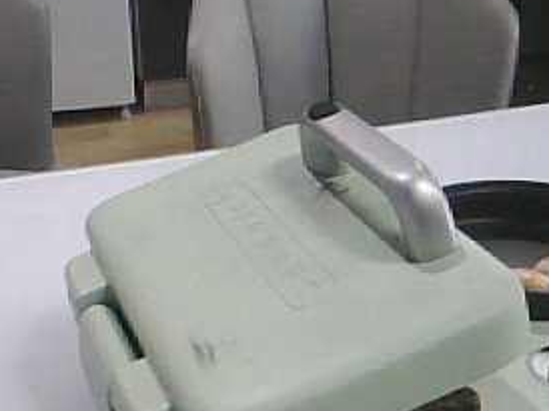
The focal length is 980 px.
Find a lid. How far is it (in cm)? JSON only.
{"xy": [297, 303], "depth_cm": 46.3}
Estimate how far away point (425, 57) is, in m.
1.435
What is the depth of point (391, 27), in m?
1.440
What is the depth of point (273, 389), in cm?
42.2
